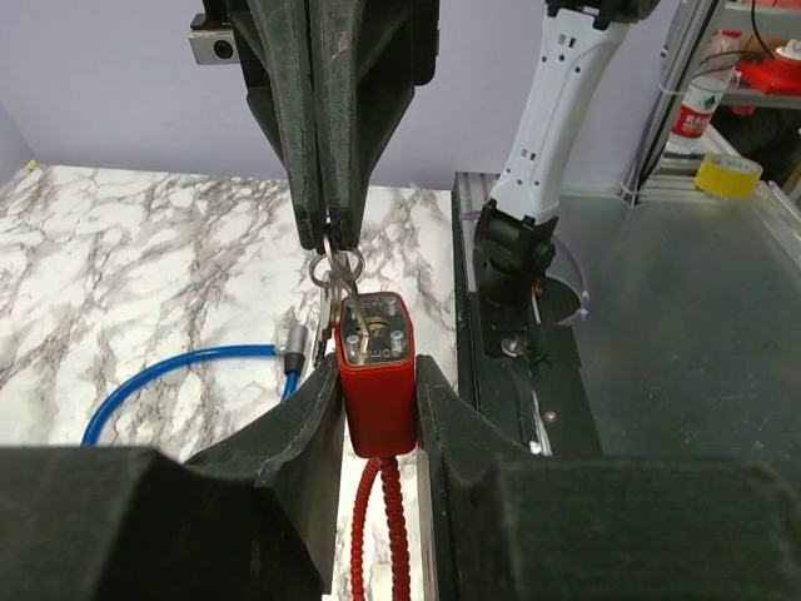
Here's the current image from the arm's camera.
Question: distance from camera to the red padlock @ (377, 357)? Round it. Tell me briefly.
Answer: Approximately 12 cm.

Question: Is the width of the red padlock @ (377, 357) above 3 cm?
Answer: Nope

